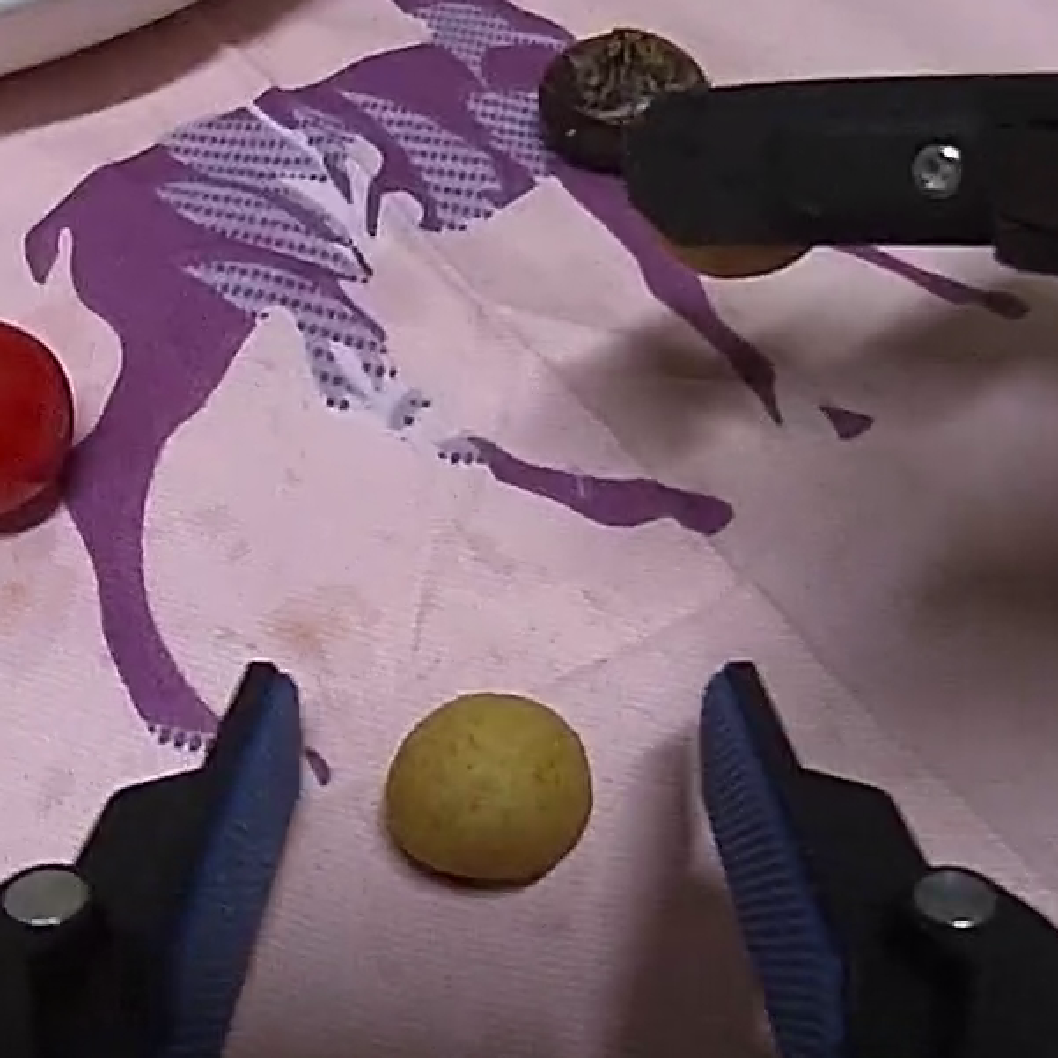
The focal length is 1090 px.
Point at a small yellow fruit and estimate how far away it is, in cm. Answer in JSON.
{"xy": [486, 789], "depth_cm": 11.5}
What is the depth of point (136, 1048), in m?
0.064
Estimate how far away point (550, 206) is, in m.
0.207
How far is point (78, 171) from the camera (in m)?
0.198
